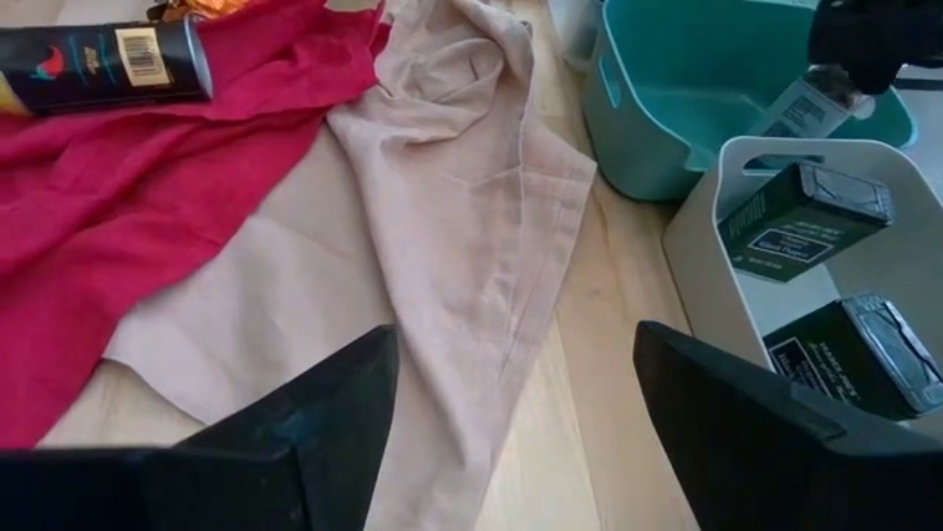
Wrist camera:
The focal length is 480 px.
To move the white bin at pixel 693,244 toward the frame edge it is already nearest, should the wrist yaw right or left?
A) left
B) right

A

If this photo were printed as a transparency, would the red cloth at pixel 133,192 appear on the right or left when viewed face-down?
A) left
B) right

B

